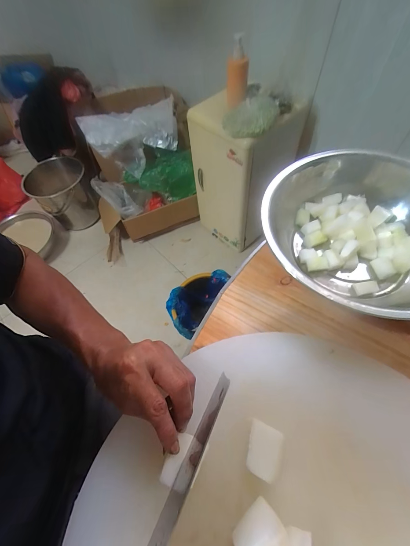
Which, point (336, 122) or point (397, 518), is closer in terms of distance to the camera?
point (397, 518)

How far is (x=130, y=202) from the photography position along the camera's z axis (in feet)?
4.122

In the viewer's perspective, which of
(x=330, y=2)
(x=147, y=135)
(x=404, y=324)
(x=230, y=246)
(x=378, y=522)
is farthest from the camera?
(x=230, y=246)

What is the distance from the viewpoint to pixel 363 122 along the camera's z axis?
90.8 centimetres

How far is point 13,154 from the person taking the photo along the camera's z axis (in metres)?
1.731

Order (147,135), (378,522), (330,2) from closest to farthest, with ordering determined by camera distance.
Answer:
1. (378,522)
2. (330,2)
3. (147,135)

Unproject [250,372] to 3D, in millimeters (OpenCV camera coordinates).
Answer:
(54, 117, 290)

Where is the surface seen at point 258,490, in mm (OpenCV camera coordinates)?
(50, 204, 230)

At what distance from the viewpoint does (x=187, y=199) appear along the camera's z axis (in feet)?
4.220

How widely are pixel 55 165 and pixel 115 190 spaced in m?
0.350

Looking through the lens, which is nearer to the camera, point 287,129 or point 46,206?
point 287,129

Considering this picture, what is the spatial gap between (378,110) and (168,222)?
97.9cm

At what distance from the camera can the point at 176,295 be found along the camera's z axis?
2.898ft

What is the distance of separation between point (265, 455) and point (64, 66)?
180.7 cm

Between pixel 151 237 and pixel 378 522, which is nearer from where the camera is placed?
pixel 378 522

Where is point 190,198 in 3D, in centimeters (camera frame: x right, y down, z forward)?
(-7.7, -39.3, 128.8)

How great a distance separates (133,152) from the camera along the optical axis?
1264mm

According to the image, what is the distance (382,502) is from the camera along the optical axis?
228 millimetres

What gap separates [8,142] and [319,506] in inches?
93.87

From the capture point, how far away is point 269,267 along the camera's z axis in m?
0.395

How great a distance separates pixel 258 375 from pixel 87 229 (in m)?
1.421

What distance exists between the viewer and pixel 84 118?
1062mm

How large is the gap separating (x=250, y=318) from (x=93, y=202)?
1304 mm
